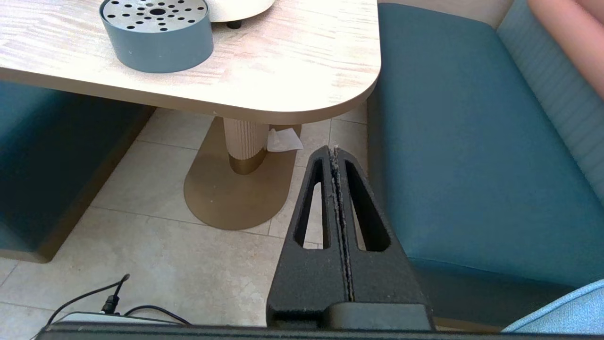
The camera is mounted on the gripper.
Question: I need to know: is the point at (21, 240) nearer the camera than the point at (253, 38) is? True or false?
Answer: False

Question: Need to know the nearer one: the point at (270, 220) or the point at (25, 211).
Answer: The point at (25, 211)

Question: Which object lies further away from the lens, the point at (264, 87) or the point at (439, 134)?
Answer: The point at (439, 134)

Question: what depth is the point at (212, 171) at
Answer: About 115.1 cm

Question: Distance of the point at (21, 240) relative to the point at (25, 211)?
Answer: About 8.5 cm

